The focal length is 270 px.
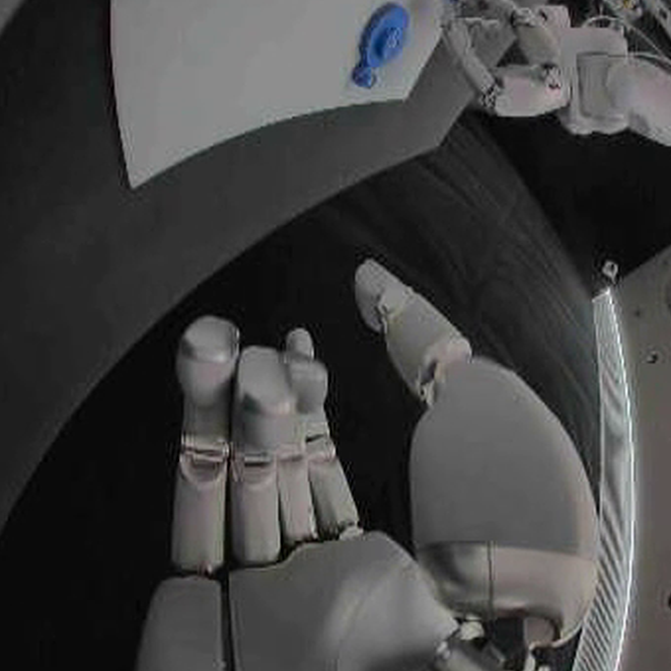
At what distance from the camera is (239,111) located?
0.611 feet

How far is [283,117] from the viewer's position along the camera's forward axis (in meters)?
0.23

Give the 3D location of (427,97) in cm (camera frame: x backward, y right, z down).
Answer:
(-43.5, 16.8, -38.3)

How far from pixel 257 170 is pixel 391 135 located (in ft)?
1.04

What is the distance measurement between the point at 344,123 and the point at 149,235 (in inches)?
10.34

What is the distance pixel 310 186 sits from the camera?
388 mm

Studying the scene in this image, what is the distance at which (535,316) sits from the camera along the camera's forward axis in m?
1.25

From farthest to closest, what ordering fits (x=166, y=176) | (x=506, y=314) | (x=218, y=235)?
(x=506, y=314) → (x=218, y=235) → (x=166, y=176)

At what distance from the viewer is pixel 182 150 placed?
0.17 m

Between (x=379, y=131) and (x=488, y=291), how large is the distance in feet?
3.14

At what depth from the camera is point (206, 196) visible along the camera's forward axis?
0.23 m

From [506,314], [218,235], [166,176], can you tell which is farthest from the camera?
[506,314]

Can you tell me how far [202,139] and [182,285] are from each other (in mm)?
152

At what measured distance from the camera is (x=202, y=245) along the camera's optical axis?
27.6 cm

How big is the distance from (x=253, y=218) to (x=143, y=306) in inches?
6.21

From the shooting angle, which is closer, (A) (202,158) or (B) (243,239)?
(A) (202,158)

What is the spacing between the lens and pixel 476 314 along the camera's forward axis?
1.02 meters

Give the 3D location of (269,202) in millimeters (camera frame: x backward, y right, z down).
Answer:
(-330, -87, -140)

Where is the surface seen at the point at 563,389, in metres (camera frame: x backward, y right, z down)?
(-1.144, 1.297, 0.208)

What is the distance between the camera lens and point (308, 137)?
0.961ft

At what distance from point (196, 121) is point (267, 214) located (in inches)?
7.32

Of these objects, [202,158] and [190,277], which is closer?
[202,158]
